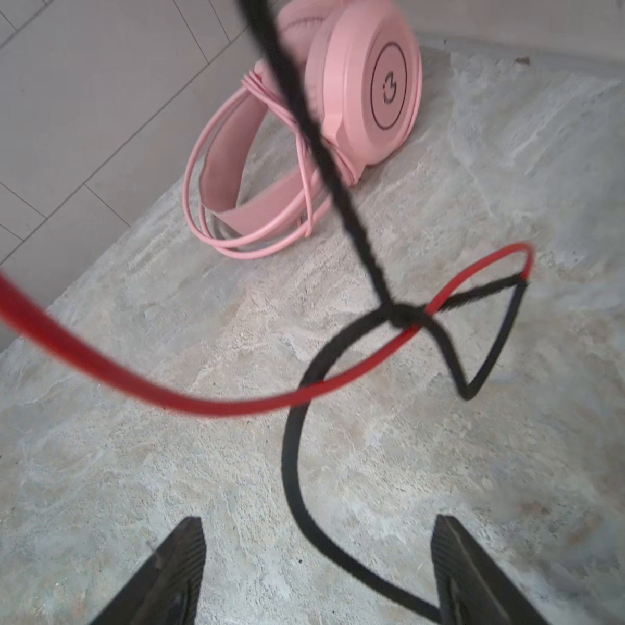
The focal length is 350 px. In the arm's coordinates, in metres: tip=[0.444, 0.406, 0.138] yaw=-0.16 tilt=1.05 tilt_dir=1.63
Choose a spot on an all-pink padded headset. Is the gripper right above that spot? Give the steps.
All-pink padded headset: at (366, 86)
Going straight down, the gripper lands at: (390, 550)
Offset right in the image: about 0.030 m (measured parallel to the ground, though from here the point appears left of the landing spot)
Offset up in the image: about 0.261 m
Image right, in the arm's axes = (cos(yaw), sin(yaw)) = (cos(-0.16), sin(-0.16)) = (0.987, -0.159)
Image up, in the arm's axes = (-sin(yaw), cos(yaw)) = (0.159, 0.987)
Move = offset right * image right + offset up * image up = 0.030 * (0.987, -0.159) + 0.261 * (0.159, 0.987) = (0.071, 0.253) m
Goal = tip + move = (0.444, 0.406) + (0.071, 0.253) = (0.515, 0.659) m
Distance to move = sqrt(0.071^2 + 0.253^2) = 0.263 m
Lined up (within 0.02 m)? 0.263 >= 0.02, so no
